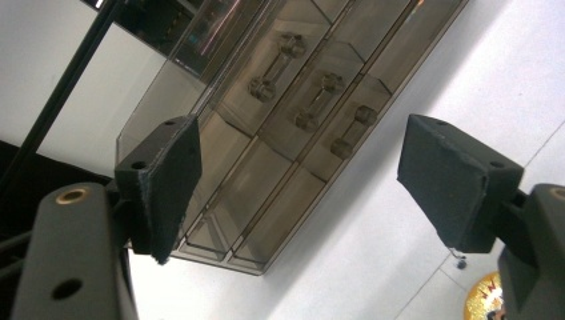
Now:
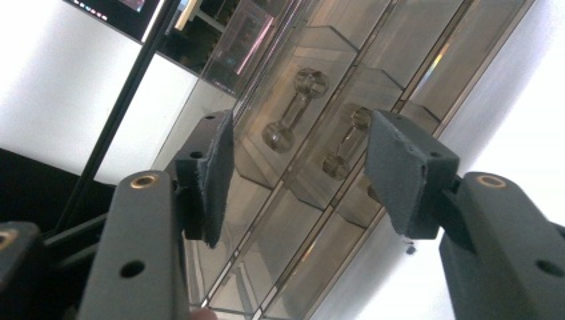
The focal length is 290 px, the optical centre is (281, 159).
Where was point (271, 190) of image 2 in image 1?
[250, 138]
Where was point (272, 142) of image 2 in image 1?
[256, 92]
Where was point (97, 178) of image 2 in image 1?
[40, 151]
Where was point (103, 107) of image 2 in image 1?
[49, 75]
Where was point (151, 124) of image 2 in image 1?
[104, 99]
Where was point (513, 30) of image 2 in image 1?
[451, 24]
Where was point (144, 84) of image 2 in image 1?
[98, 55]
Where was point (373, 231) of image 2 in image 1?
[332, 184]
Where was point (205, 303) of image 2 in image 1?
[184, 240]
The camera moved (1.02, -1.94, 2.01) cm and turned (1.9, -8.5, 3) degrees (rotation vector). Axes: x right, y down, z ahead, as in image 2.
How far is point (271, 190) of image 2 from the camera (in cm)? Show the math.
Same point in image 1: (250, 138)
Lens distortion: small
With the camera's turn undone = (250, 138) rotated by (-1.9, 8.5, -3) degrees = (292, 148)
Disparity in y = 148 - 190 = -42 px
Pixels from centre = 148 - 159 = -11 px
Depth = (focal length * move down - pixels from centre * move ahead) / disparity = (290 * (-1.94) - (-11) * 2.01) / (-42) = (-562.6 - (-22.11)) / (-42) = -540.49 / (-42) = 12.9 cm
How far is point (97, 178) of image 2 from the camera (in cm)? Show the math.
Same point in image 1: (40, 151)
Lens distortion: small
With the camera's turn undone = (40, 151) rotated by (-1.9, 8.5, -3) degrees = (105, 171)
Disparity in x = 105 - 97 = 8 px, too small to triangulate
Depth by eye: about 108.5 cm
